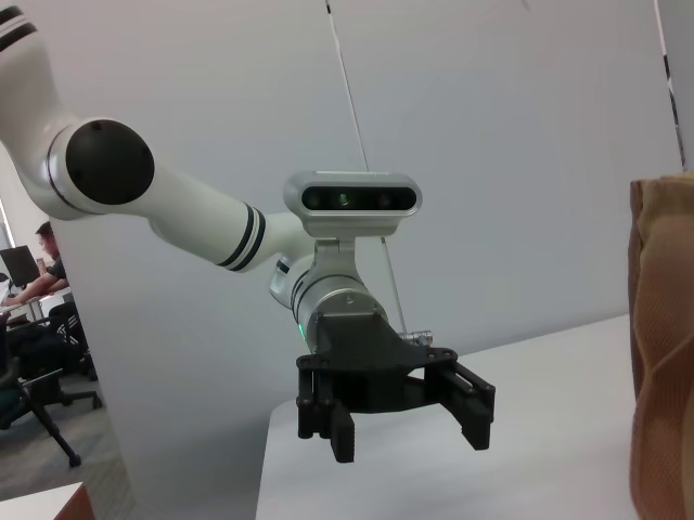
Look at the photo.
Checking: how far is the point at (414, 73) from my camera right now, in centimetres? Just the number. 84.1
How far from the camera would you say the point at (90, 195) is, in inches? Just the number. 17.2
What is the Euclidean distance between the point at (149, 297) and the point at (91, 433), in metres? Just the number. 1.551
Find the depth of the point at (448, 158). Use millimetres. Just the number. 858
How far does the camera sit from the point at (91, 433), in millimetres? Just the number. 2179
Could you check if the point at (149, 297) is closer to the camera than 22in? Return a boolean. False
